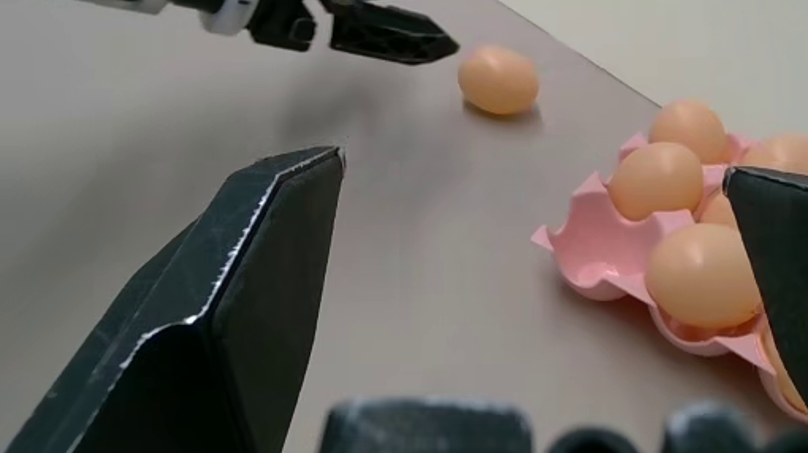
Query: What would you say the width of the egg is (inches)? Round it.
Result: 2
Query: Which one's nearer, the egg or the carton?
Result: carton
